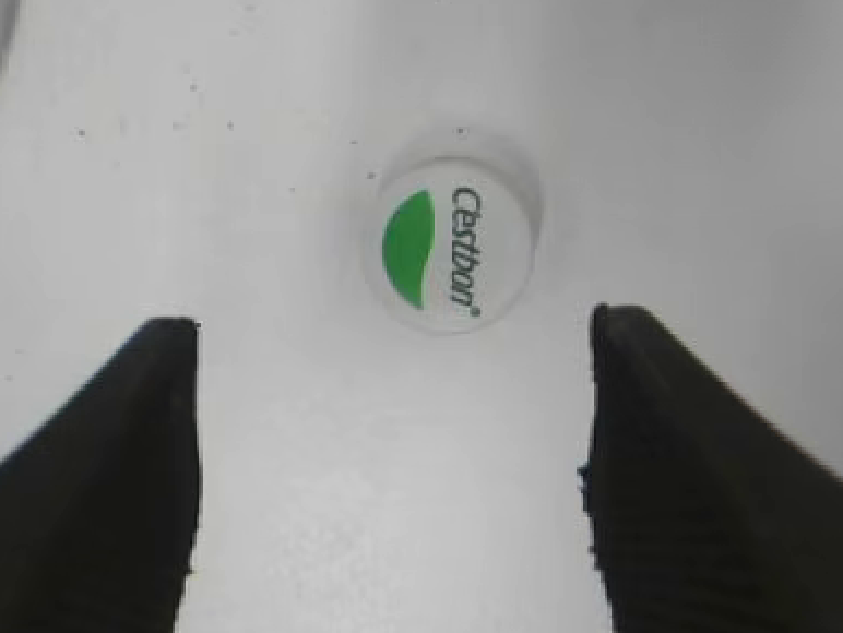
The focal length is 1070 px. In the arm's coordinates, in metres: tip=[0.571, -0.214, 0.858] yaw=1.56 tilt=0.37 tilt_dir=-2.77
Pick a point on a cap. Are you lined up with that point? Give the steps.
Cap: at (455, 247)
Going straight down, the gripper lands at: (442, 289)
Gap right in the picture ≈ 0.002 m
Gap up in the picture ≈ 0.007 m
Picture right, in the arm's axes = (cos(yaw), sin(yaw)) = (cos(1.56), sin(1.56)) = (0.011, 1.000)
Picture up, in the arm's axes = (-sin(yaw), cos(yaw)) = (-1.000, 0.011)
Move = gap right * picture right + gap up * picture up = 0.002 * (0.011, 1.000) + 0.007 * (-1.000, 0.011) = (-0.007, 0.002) m
Goal = tip + move = (0.571, -0.214) + (-0.007, 0.002) = (0.564, -0.212) m
Length of the move = sqrt((-0.007)^2 + 0.002^2) = 0.007 m
Lined up (within 0.02 m)? 0.007 < 0.02, so yes
